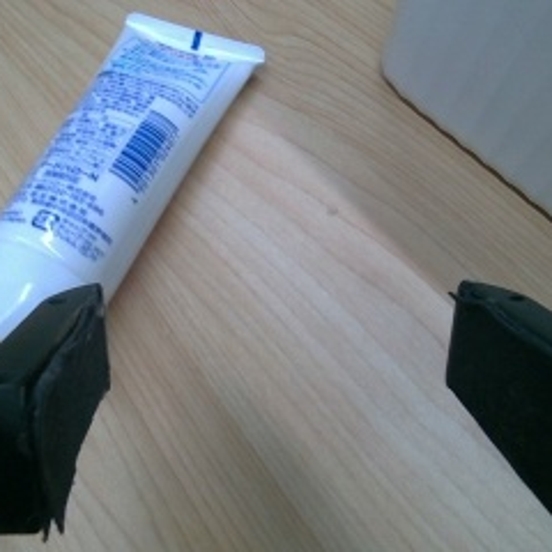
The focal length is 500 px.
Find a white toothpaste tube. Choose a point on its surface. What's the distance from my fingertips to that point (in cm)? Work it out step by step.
Where the fingertips would meet: at (275, 304), depth ≈ 11.2 cm
White toothpaste tube: at (63, 242), depth ≈ 13.7 cm
Forward = object depth − fingertip depth = 13.7 − 11.2 = 2.5 cm
Right of the fingertips ≈ -5.6 cm
Down from the fingertips ≈ -1.6 cm
Total distance = √(forward² + right² + down²) = √(2.5² + (-5.6)² + (-1.6)²) = 6.3 cm
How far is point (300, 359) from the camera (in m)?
0.161
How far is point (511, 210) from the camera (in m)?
0.187
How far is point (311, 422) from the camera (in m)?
0.152
